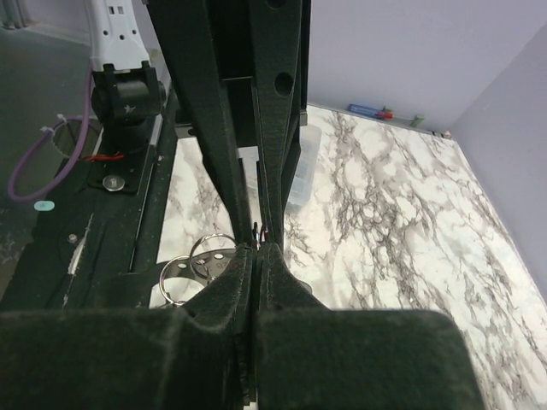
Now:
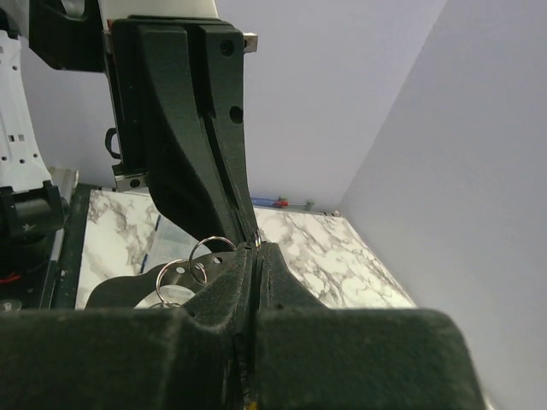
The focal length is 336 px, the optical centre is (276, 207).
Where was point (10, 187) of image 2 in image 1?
[112, 65]
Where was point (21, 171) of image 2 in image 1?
[122, 48]
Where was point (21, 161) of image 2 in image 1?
[121, 37]
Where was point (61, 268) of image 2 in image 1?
[158, 153]
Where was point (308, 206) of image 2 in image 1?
[415, 121]
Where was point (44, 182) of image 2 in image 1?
[143, 62]
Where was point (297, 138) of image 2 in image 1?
[420, 36]
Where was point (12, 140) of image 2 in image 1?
[112, 12]
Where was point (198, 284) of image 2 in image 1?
moved
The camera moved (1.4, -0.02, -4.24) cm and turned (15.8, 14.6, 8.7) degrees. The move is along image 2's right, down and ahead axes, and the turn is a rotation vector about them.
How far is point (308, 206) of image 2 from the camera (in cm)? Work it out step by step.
In image 1: (415, 121)
Lens distortion: small
With the camera's turn undone = (415, 121) rotated by (-15.8, -14.6, -8.7) degrees = (313, 206)
Shift in x = 313 − 308 = 5 px, too small to triangulate
Estimated depth ≈ 104.3 cm
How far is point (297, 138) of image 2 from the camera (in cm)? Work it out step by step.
In image 1: (420, 36)
Lens distortion: small
With the camera's turn undone = (420, 36) rotated by (-15.8, -14.6, -8.7) degrees = (302, 137)
Shift in x = 302 − 297 = 5 px, too small to triangulate
Estimated depth ≈ 89.5 cm
